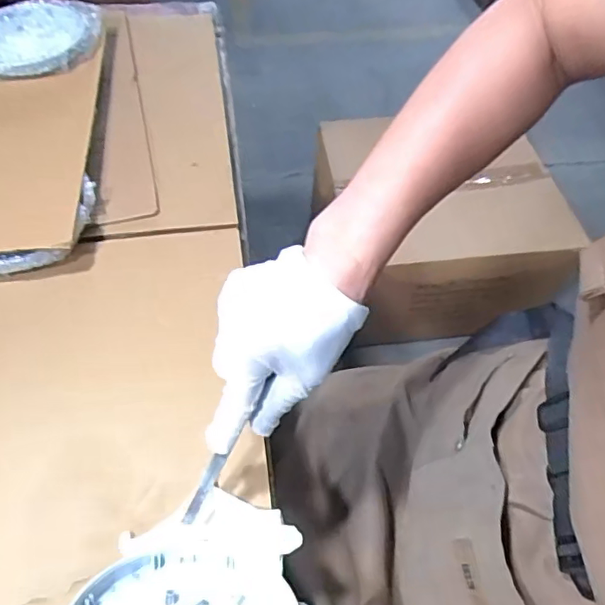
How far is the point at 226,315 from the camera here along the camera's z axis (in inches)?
13.78

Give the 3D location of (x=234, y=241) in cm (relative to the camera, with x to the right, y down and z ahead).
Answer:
(-7.0, -6.3, 55.3)

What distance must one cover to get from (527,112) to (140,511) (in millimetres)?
383

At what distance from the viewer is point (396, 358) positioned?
4.508 ft

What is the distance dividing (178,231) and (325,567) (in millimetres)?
341

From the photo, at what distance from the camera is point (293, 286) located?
0.339 meters

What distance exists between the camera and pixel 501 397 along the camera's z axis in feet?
1.214

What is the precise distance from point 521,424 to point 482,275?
2.768 feet

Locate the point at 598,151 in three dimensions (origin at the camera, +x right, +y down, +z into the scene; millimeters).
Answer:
(961, -493, 1796)

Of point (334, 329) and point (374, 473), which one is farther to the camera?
point (374, 473)

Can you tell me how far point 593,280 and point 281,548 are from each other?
27.2 cm

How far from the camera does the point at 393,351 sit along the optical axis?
1.364m

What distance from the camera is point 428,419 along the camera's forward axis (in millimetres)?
464

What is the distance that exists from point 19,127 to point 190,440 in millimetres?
457

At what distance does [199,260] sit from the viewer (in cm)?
53.5

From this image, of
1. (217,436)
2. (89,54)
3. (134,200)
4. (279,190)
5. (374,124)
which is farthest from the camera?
(279,190)

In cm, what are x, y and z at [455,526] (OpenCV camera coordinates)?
(9.7, 14.2, 35.4)

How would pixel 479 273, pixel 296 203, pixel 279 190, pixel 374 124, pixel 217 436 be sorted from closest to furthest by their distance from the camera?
pixel 217 436, pixel 479 273, pixel 374 124, pixel 296 203, pixel 279 190

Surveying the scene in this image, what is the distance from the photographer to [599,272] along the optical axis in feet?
0.744

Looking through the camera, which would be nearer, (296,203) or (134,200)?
(134,200)

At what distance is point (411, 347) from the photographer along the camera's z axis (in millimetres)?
1370

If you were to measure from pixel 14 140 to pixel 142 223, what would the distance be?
232 mm
